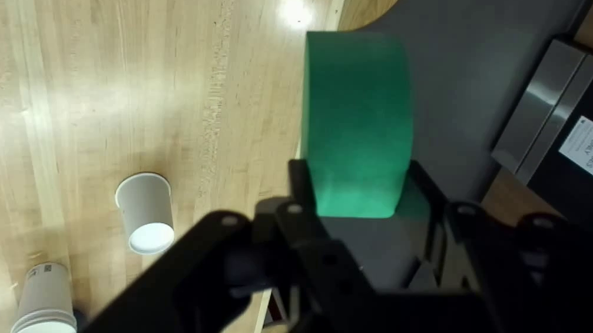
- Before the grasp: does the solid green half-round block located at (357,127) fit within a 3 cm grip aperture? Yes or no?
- no
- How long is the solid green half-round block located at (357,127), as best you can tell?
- Physically, the solid green half-round block located at (357,127) is about 7.9 cm in length.
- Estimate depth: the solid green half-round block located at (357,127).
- Along the camera's viewing axis, the solid green half-round block located at (357,127) is 16.2 cm out.
